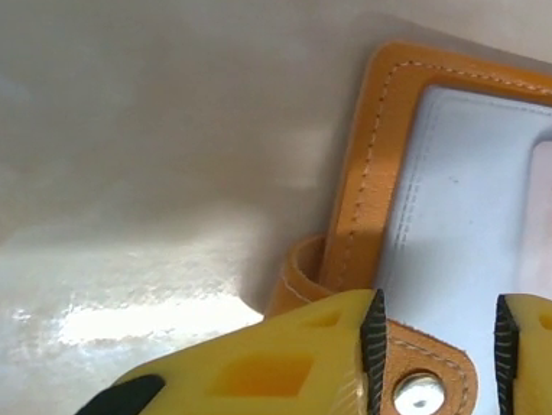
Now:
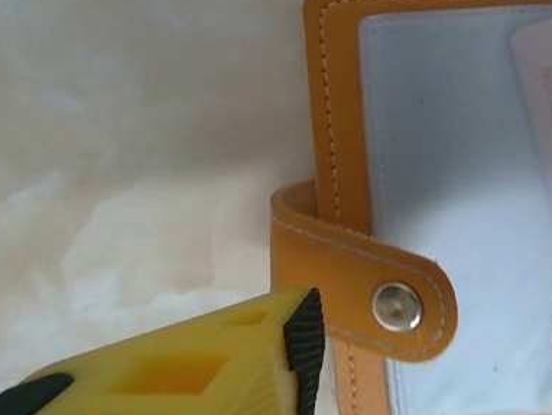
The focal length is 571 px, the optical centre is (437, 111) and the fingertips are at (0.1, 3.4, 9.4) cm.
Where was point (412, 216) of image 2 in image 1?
[411, 290]
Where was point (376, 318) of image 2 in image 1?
[395, 406]
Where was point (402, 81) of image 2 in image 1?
[439, 156]
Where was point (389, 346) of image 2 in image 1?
out of view
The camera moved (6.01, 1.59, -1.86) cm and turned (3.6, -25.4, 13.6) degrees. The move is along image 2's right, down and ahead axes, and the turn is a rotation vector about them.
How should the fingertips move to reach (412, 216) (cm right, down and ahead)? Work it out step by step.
In image 1: (411, 290)
Lens distortion: small
Without the rotation = (411, 290) rotated by (-3.6, 25.4, -13.6) degrees = (733, 320)
Disparity in x = 733 - 412 = 321 px
Pixels from centre = 733 - 437 = 296 px
Depth = (focal length * move right - pixels from centre * move ahead) / disparity = (571 * 6.01 - 296 * (-1.86)) / 321 = (3431.71 - (-550.56)) / 321 = 3982.27 / 321 = 12.4 cm
Right of the camera = (x - centre x) * depth / focal length = (412 - 437) * 12.4 / 571 = -0.5 cm
Down from the camera = (y - centre y) * depth / focal length = (216 - 111) * 12.4 / 571 = 2.3 cm
From the fingertips = (right, down, depth) - fingertips = (-0.5, 2.3, 12.4) - (0.1, 3.4, 9.4) = (-0.6, -1.1, 3.0) cm
Is that point where the fingertips would close? no
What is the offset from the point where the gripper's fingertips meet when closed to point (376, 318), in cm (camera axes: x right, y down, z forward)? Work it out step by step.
In image 1: (395, 406)
Lens distortion: small
Without the rotation = (395, 406) rotated by (-3.6, 25.4, -13.6) degrees = (749, 455)
Disparity in x = 749 - 376 = 373 px
Pixels from centre = 749 - 437 = 312 px
Depth = (focal length * move right - pixels from centre * move ahead) / disparity = (571 * 6.01 - 312 * (-1.86)) / 373 = (3431.71 - (-580.32)) / 373 = 4012.03 / 373 = 10.8 cm
Right of the camera = (x - centre x) * depth / focal length = (376 - 437) * 10.8 / 571 = -1.2 cm
Down from the camera = (y - centre y) * depth / focal length = (318 - 111) * 10.8 / 571 = 3.9 cm
From the fingertips = (right, down, depth) - fingertips = (-1.2, 3.9, 10.8) - (0.1, 3.4, 9.4) = (-1.3, 0.5, 1.4) cm
Is that point where the fingertips would close? maybe
